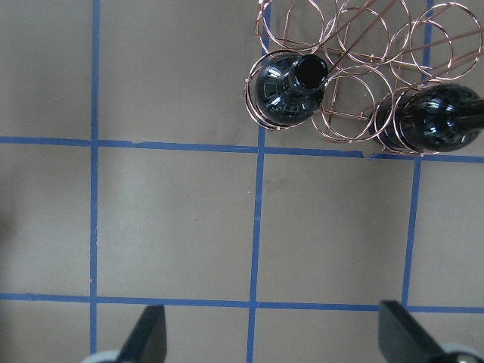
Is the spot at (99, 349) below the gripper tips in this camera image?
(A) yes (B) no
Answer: (A)
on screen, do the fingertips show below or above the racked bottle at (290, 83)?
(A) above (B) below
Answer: (B)
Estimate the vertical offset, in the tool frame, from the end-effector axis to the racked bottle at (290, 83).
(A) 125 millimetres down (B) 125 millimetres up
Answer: (B)
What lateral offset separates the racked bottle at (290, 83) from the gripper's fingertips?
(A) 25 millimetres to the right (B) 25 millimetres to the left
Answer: (A)
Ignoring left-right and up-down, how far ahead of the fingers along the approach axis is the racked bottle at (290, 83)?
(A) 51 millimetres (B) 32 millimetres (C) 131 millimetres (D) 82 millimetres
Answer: (C)
